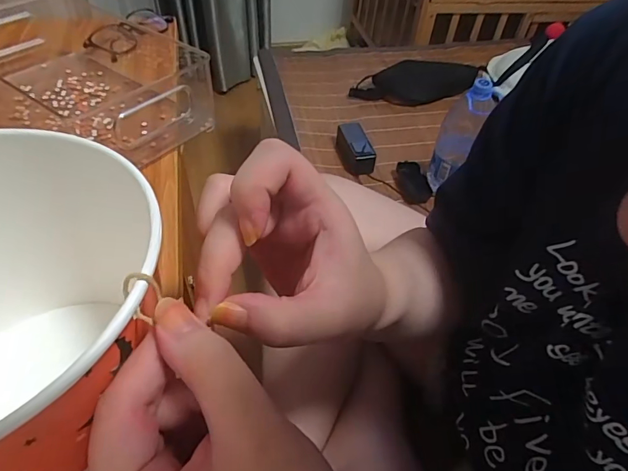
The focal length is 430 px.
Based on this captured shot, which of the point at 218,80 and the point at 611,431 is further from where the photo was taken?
the point at 218,80

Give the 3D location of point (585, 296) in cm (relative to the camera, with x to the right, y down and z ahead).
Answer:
(17.1, 3.8, 27.3)

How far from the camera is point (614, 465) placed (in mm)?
261

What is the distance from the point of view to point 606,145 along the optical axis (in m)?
0.243

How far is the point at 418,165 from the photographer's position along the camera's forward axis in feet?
3.067

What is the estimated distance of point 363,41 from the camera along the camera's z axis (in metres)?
1.941

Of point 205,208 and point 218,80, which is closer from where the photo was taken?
point 205,208

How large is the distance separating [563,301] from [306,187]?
0.211 metres

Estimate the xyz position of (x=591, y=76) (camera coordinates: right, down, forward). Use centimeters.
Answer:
(15.8, -9.0, 24.6)

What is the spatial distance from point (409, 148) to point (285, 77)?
423 mm

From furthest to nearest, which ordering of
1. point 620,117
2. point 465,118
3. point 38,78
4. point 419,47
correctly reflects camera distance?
point 419,47
point 465,118
point 38,78
point 620,117

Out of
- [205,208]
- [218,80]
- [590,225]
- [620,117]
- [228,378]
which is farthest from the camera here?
[218,80]

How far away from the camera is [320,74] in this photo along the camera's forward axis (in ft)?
3.965

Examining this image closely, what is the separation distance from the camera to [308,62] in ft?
4.102

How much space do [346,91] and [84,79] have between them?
0.768 metres

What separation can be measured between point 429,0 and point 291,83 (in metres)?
0.507

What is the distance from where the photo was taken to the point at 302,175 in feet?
0.622

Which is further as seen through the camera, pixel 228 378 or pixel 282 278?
pixel 282 278

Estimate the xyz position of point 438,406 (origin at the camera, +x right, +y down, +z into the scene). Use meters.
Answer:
(0.153, 0.210, 0.532)

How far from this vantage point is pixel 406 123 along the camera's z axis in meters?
1.069

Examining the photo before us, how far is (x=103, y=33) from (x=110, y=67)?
73mm

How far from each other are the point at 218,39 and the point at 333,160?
109.3cm

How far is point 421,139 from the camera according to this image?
1030mm
